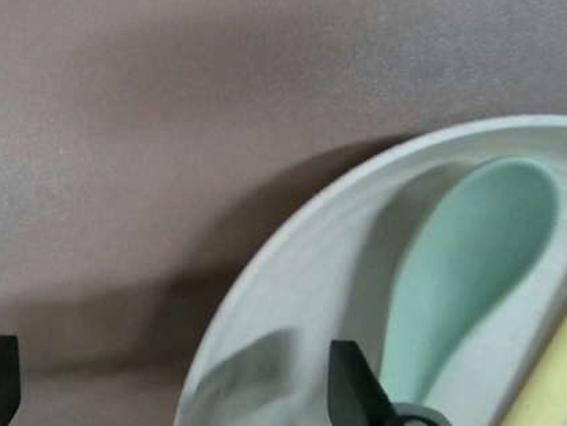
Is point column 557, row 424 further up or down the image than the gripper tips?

Down

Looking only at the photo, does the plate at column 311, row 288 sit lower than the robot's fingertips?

No

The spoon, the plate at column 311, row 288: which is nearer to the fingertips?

The plate

